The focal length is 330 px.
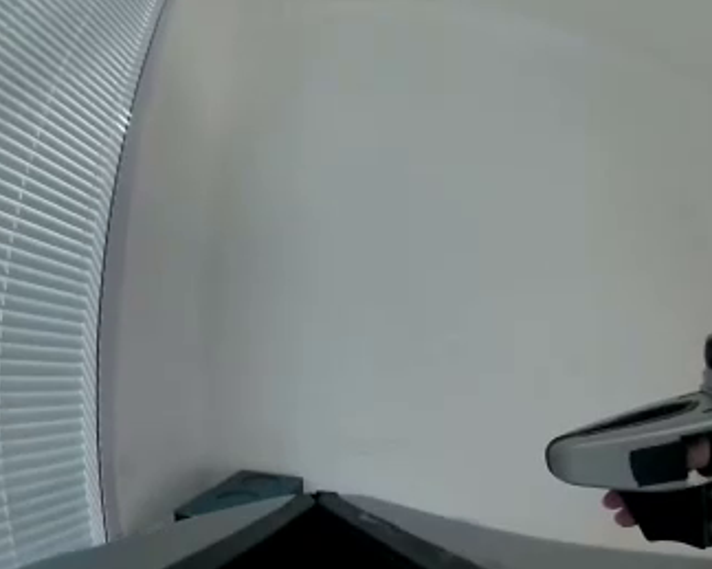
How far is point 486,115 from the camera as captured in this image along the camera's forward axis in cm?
73.2

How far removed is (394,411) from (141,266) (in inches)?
21.68

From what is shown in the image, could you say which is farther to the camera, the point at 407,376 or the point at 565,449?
the point at 407,376

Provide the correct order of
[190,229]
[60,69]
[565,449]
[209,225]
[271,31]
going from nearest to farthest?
[565,449] < [60,69] < [190,229] < [209,225] < [271,31]

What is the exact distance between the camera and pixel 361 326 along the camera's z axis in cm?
66.1

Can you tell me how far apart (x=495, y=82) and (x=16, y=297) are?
3.392 feet

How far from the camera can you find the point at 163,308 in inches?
22.54

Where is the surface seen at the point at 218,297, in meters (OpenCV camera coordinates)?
(-0.311, 0.025, 0.713)

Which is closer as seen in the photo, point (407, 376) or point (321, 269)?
point (407, 376)

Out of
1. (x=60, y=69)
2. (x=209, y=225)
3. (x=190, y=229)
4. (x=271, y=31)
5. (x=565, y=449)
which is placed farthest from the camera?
(x=271, y=31)

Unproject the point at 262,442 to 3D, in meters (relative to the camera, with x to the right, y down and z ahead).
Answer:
(-0.191, 0.331, 0.622)

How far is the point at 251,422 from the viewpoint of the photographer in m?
0.64

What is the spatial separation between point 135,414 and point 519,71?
3.685 ft

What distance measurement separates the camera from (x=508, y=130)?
716 millimetres

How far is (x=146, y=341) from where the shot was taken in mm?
515

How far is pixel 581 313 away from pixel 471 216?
29.0 centimetres

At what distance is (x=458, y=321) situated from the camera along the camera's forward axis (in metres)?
0.64

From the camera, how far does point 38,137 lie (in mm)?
359

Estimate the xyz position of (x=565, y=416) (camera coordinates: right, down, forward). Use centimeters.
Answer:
(41.0, 23.6, 56.3)

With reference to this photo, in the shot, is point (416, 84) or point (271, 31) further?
point (271, 31)

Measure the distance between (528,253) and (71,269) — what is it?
0.82 meters

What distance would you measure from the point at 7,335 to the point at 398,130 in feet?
2.71

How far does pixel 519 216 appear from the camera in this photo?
66.9 cm
